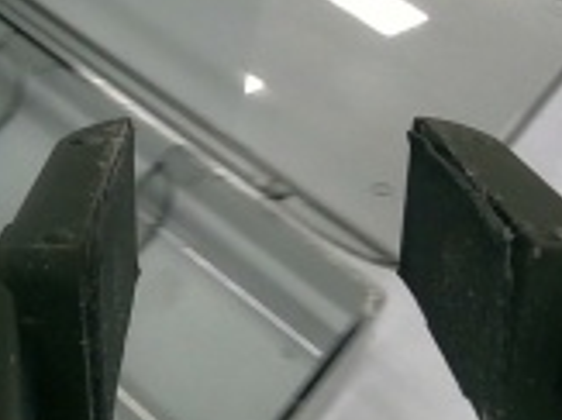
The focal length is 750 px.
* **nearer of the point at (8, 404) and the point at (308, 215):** The point at (8, 404)
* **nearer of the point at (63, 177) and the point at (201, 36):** The point at (63, 177)
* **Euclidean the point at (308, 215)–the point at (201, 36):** 65mm
